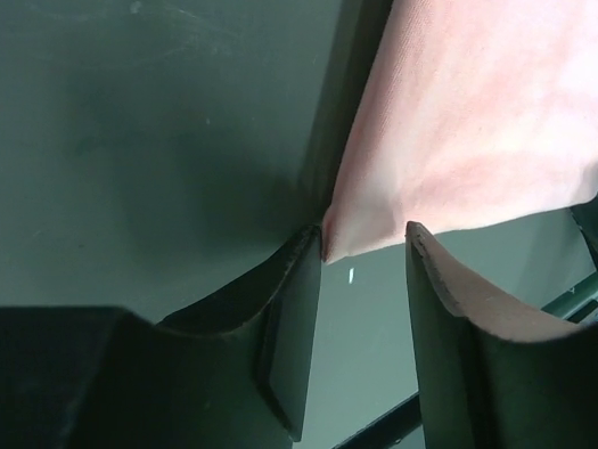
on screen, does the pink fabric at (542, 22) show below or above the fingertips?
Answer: above
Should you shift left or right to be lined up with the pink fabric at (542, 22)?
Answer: right
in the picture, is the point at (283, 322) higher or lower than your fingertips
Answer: lower
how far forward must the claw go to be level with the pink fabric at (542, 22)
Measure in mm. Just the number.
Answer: 80
